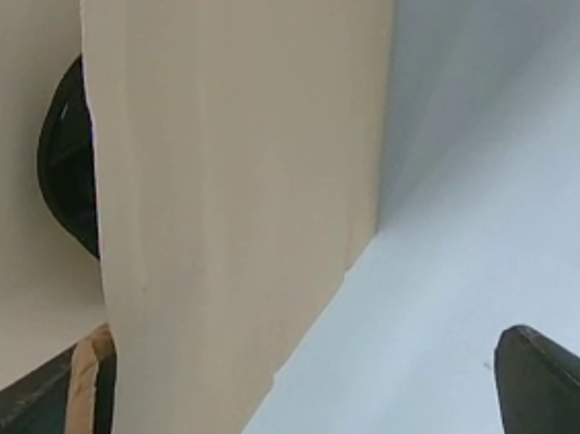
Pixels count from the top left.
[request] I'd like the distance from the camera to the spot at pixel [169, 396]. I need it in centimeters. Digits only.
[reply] 16
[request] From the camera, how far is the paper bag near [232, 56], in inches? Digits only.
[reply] 7
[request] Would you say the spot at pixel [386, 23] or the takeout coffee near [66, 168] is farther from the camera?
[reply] spot at pixel [386, 23]
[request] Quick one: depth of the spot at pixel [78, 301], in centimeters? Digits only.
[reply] 30
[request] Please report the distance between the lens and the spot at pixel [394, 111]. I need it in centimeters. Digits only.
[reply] 37
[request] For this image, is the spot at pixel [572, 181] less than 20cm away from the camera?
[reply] no
